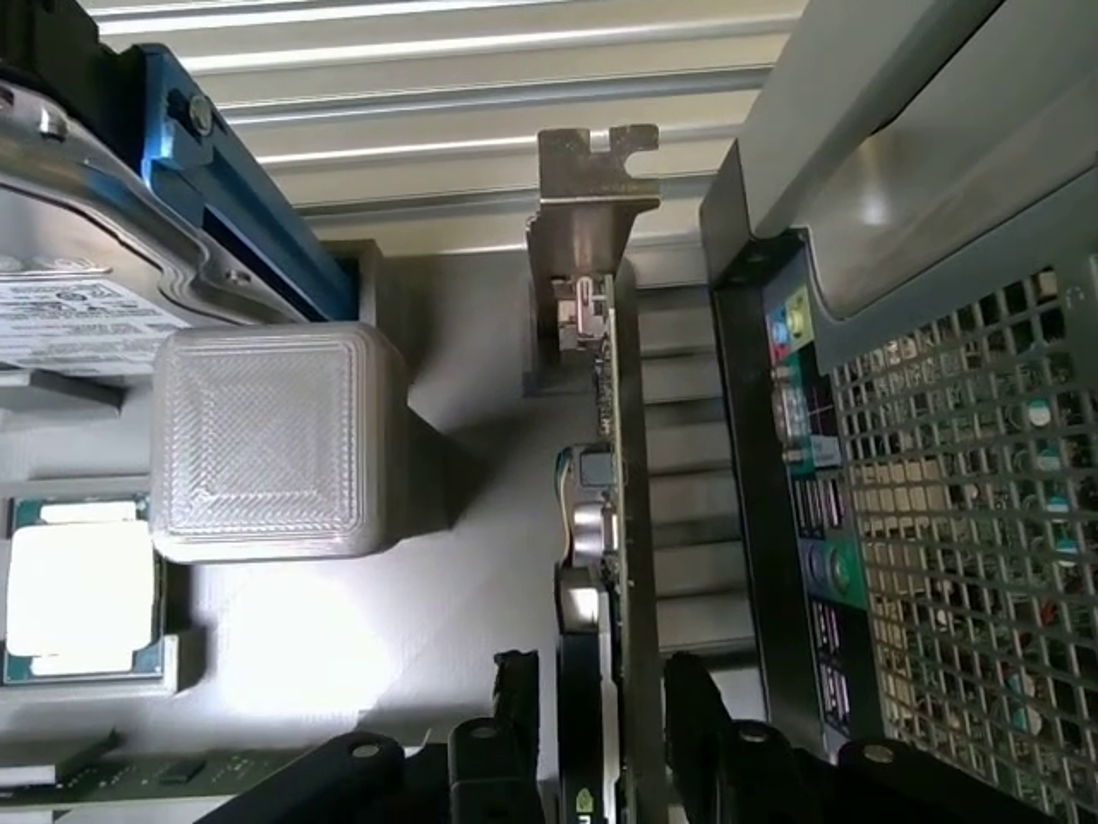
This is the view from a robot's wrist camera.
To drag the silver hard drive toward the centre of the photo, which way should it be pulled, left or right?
right
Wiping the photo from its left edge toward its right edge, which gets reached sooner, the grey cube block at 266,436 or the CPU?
the CPU
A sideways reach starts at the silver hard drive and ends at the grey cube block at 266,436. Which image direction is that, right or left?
right
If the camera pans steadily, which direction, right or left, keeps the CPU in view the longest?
left
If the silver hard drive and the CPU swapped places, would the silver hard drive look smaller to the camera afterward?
yes
